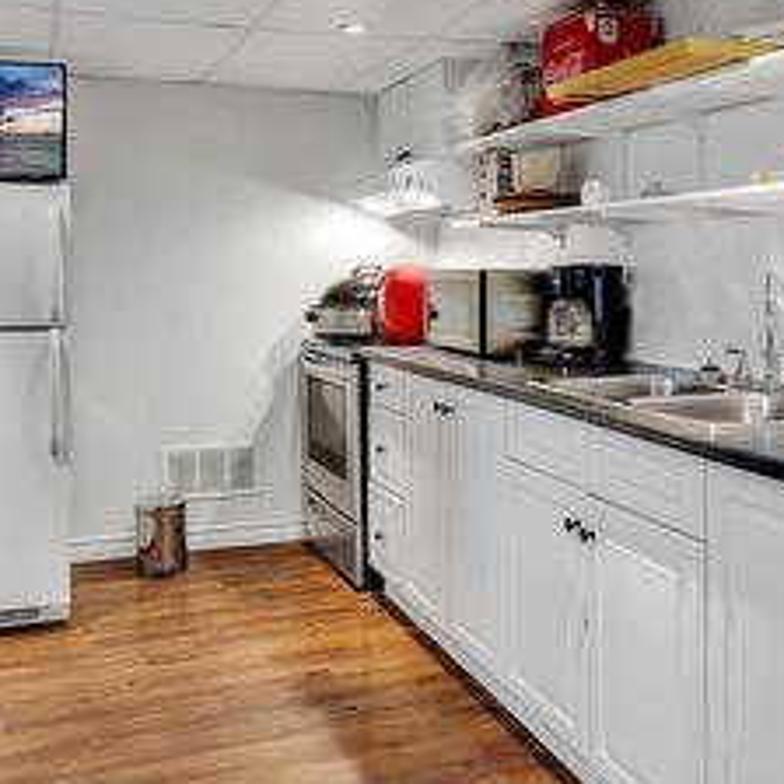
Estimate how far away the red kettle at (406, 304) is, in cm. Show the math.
Opposite edges: (402, 264), (402, 344)
Physical span: about 36.1 cm
Span in the image = 344 - 264 = 80 px
Focal length: about 990 px
Distance = focal length * physical span / span in the image = 990 * 36.1 / 80 = 446.7 cm
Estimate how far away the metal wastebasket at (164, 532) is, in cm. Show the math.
Opposite edges: (160, 497), (163, 577)
Physical span: about 35.1 cm
Span in the image = sqrt((163 - 160)^2 + (577 - 497)^2) = 80 px
Distance = focal length * physical span / span in the image = 990 * 35.1 / 80 = 434.4 cm
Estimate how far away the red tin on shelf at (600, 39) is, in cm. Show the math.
Opposite edges: (538, 56), (660, 15)
Physical span: about 41.4 cm
Span in the image = sqrt((660 - 538)^2 + (56 - 15)^2) = 129 px
Distance = focal length * physical span / span in the image = 990 * 41.4 / 129 = 317.7 cm
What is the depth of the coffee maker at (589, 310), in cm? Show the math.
Opposite edges: (584, 263), (585, 368)
Physical span: about 36.1 cm
Span in the image = sqrt((585 - 584)^2 + (368 - 263)^2) = 105 px
Distance = focal length * physical span / span in the image = 990 * 36.1 / 105 = 340.4 cm
